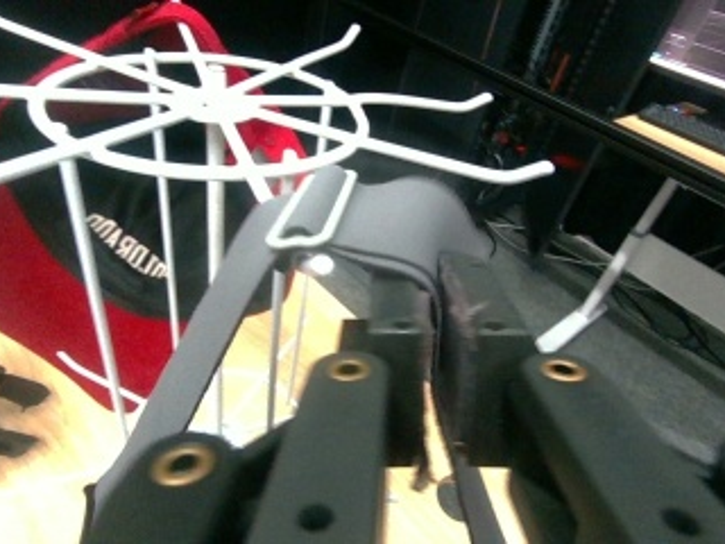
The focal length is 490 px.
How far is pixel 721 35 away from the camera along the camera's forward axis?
3.786 feet

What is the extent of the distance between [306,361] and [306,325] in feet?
0.195

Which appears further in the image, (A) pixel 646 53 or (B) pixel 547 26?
(B) pixel 547 26

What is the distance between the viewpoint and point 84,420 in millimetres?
485

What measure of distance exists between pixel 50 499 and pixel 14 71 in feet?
3.960

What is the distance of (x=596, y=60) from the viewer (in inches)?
67.51

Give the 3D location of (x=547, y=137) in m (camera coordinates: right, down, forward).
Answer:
(0.717, -0.522, 1.881)

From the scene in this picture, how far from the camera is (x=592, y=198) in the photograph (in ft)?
6.526

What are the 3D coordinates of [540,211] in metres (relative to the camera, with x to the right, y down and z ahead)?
(0.649, -0.218, 1.771)

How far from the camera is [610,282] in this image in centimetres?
156.5

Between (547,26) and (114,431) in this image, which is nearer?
(114,431)

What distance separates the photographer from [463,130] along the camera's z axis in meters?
1.576

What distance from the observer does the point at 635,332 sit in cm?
171.1

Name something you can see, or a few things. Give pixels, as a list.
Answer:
- desk (723,166)

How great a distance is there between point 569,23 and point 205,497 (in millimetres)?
2141

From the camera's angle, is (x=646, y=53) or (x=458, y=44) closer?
(x=646, y=53)

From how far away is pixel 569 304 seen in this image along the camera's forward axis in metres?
1.754

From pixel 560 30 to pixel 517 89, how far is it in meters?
1.034
